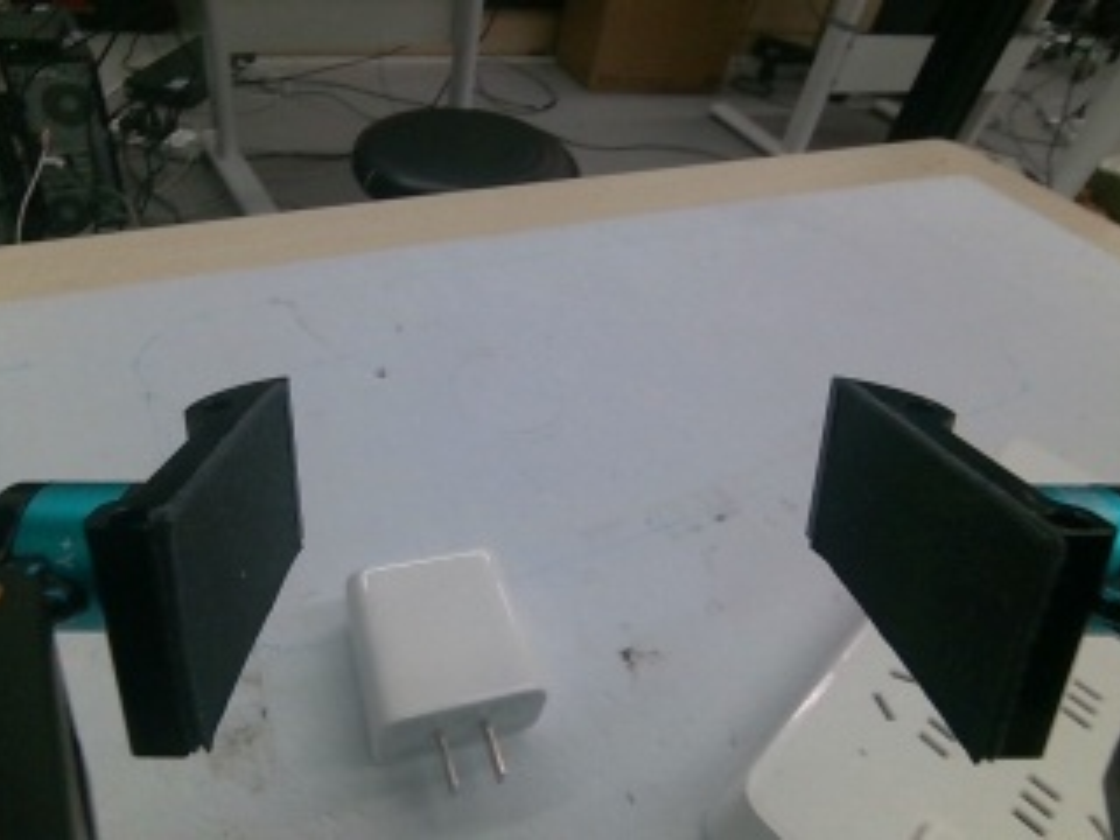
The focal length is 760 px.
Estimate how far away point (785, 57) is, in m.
2.777
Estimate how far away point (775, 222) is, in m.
0.481
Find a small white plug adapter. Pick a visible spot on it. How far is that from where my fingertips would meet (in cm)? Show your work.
Where the fingertips would meet: at (555, 470), depth ≈ 11.4 cm
Small white plug adapter: at (446, 663), depth ≈ 20.3 cm
Ahead = object depth − fingertip depth = 20.3 − 11.4 = 8.9 cm
Right of the fingertips ≈ -2.2 cm
Down from the fingertips ≈ 5.8 cm
Distance = √(ahead² + right² + down²) = √(8.9² + (-2.2)² + 5.8²) = 10.8 cm
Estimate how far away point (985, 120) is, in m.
2.380
